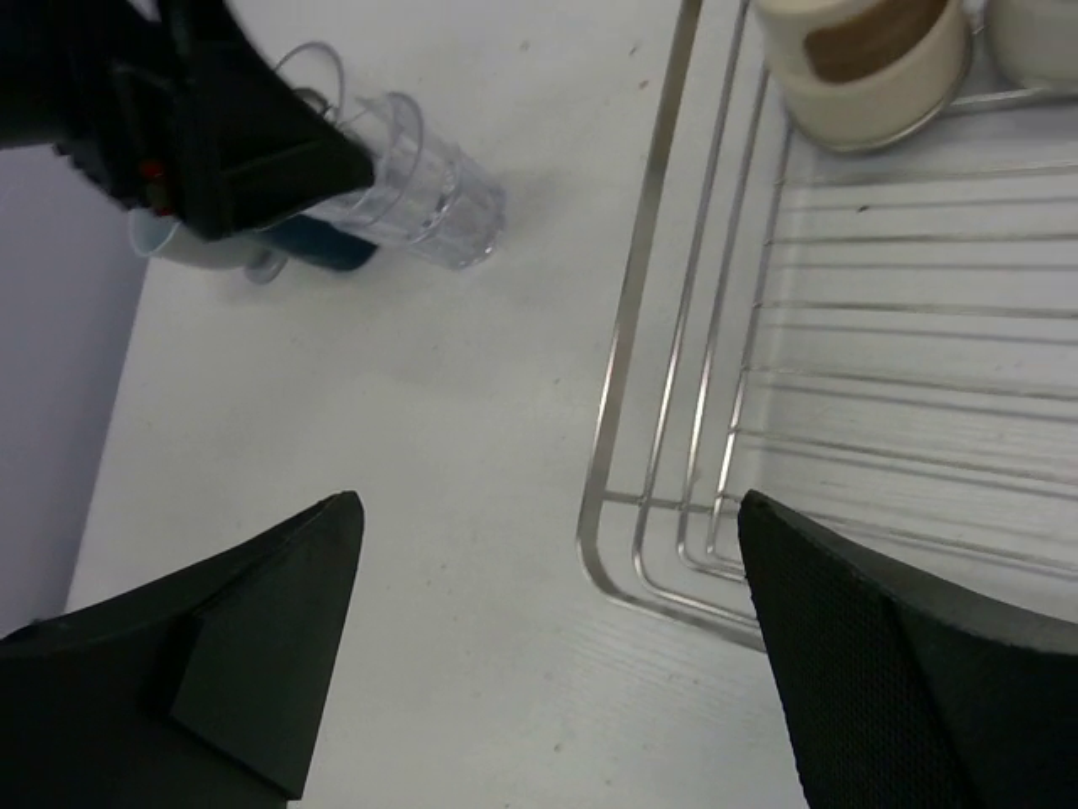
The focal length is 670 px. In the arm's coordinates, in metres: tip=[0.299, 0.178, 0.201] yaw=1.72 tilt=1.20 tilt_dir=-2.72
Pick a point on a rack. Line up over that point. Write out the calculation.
Rack: at (848, 329)
Where the gripper would land: (780, 537)
Offset right in the picture ~ 0.038 m
Offset up in the picture ~ 0.091 m
Picture right, in the arm's axes = (cos(yaw), sin(yaw)) = (cos(1.72), sin(1.72)) = (-0.149, 0.989)
Picture up, in the arm's axes = (-sin(yaw), cos(yaw)) = (-0.989, -0.149)
Move = offset right * picture right + offset up * picture up = 0.038 * (-0.149, 0.989) + 0.091 * (-0.989, -0.149) = (-0.096, 0.024) m
New position = tip + move = (0.299, 0.178) + (-0.096, 0.024) = (0.203, 0.202) m
Distance to move = sqrt((-0.096)**2 + 0.024**2) = 0.099 m
Lined up to begin with (within 0.02 m)? 0.099 >= 0.02, so no
